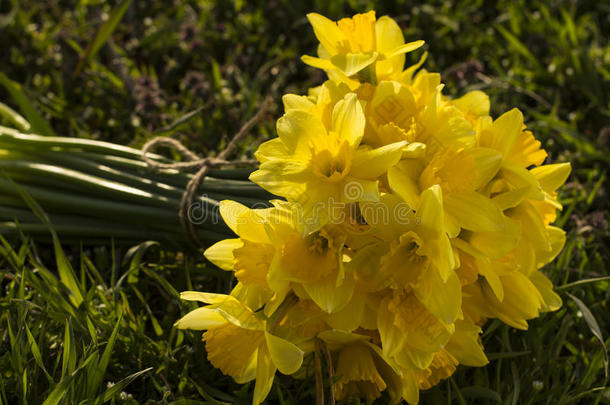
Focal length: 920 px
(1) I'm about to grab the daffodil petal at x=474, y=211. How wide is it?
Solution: ~20mm.
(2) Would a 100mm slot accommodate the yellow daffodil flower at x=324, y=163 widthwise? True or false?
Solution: True.
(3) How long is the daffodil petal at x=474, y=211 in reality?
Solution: ~35mm.
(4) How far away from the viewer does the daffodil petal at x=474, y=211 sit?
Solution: ~498mm.
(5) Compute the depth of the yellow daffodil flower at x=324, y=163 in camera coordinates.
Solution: ~498mm.
